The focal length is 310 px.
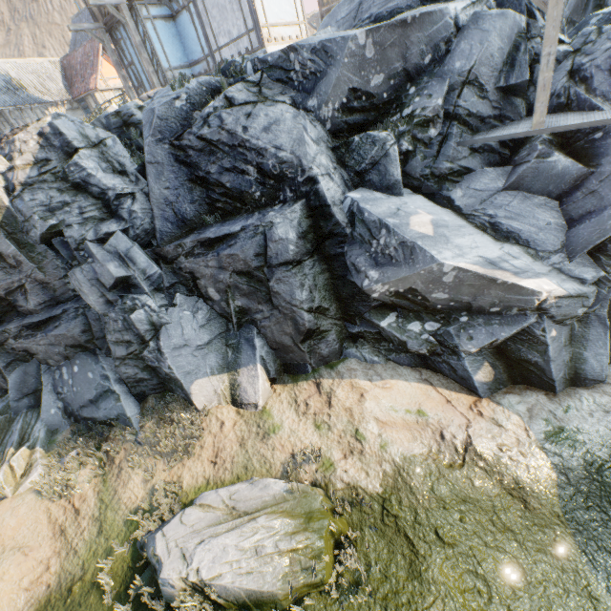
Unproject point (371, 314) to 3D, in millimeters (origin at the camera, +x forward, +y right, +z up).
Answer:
(9055, 1967, -269)

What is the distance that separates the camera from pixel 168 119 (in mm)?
8391

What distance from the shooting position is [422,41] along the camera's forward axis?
25.7 feet

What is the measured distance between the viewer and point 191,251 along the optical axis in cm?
848

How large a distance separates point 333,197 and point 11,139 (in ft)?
29.2

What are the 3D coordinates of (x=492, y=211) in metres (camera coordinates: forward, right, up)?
(8.53, 5.21, 2.63)

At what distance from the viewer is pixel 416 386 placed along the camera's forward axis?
861 cm

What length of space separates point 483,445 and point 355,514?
11.0 feet

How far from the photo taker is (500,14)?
7.74 meters

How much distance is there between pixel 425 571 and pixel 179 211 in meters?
10.0

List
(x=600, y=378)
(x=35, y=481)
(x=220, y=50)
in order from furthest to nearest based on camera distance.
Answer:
(x=220, y=50), (x=600, y=378), (x=35, y=481)

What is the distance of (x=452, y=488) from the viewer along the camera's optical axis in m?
6.62

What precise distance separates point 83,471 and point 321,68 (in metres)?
12.2

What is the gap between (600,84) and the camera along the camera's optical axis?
7.66 meters

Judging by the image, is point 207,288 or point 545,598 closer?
point 545,598

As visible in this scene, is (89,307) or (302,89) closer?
(302,89)

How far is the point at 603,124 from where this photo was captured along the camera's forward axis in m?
6.91

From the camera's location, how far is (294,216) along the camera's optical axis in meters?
7.78

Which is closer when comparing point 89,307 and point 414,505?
point 414,505

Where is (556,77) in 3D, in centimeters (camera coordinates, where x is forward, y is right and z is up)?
(850, 697, 634)

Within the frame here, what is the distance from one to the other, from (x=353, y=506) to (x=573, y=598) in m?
3.82

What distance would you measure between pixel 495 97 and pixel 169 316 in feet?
36.1

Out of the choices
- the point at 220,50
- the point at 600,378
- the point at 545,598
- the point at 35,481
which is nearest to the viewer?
the point at 545,598
